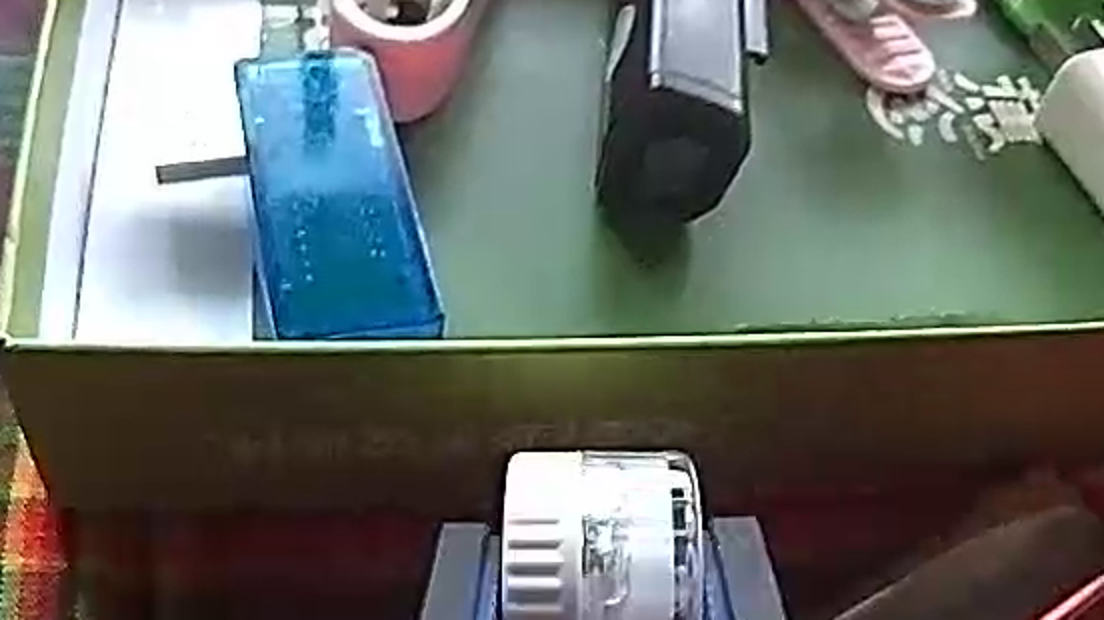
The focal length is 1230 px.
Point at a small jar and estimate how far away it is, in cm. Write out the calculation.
Pixel: (601, 585)
Endpoints: (501, 586), (713, 586)
Size in the image = 713 - 501 = 212 px
True size ~ 2.0 cm
Distance from the camera = focal length * true size / size in the image = 1230 * 2.0 / 212 = 11.6 cm
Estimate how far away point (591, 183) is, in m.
0.195
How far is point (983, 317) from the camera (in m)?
0.192
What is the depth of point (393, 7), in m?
0.199
